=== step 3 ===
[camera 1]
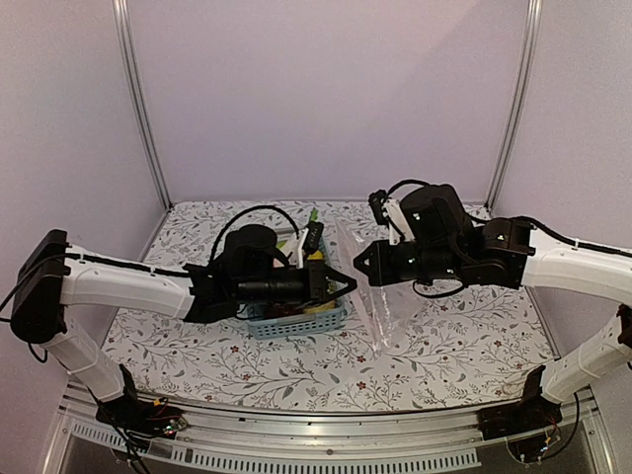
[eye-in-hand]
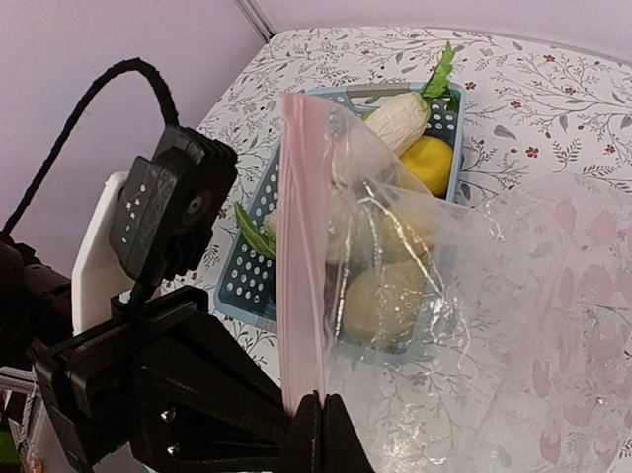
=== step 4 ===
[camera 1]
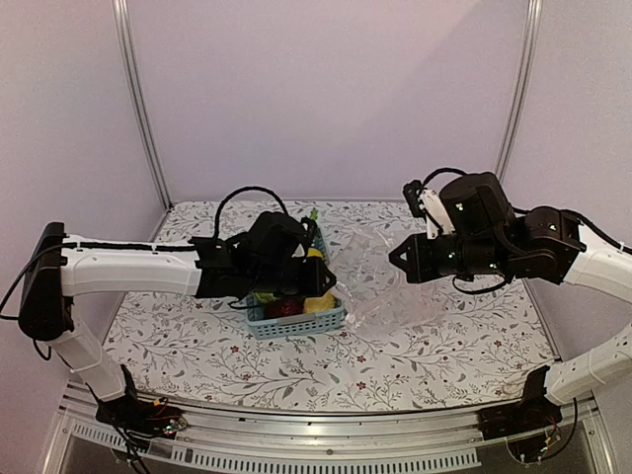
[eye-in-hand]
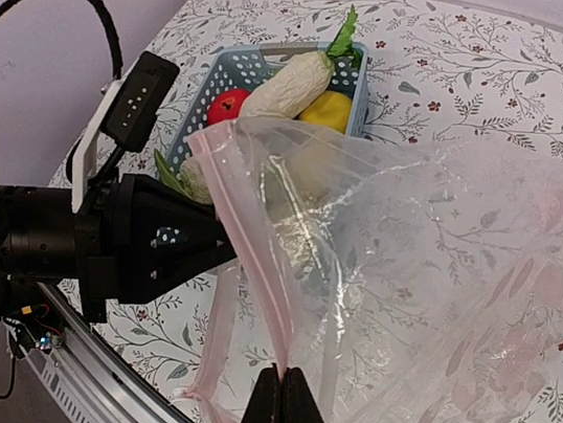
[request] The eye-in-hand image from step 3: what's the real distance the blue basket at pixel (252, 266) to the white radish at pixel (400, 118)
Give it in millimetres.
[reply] 222 millimeters
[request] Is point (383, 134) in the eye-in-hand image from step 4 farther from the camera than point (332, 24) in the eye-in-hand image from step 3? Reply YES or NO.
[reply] NO
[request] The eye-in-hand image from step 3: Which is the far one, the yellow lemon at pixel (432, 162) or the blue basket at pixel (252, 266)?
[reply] the blue basket
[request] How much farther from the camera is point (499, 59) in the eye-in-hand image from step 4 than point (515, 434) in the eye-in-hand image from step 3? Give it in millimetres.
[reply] 176 millimeters
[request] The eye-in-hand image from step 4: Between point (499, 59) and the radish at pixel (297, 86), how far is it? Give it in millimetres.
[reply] 306 millimeters
